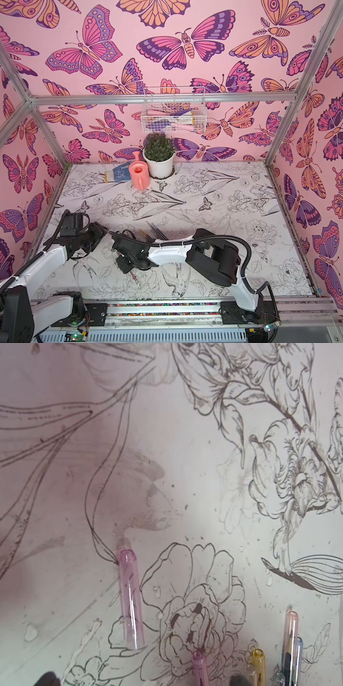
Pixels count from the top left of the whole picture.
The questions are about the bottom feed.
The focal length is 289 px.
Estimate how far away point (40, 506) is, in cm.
11.7
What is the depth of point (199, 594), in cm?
17.9
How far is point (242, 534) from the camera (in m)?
0.194
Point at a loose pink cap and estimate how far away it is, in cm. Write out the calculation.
Pixel: (131, 594)
Edge pixels: (126, 547), (135, 651)
Size in pixels = sqrt((135 - 126)**2 + (651 - 547)**2) = 104 px
True size ~ 5.6 cm
Distance from the camera = focal length * true size / size in pixels = 289 * 5.6 / 104 = 15.6 cm
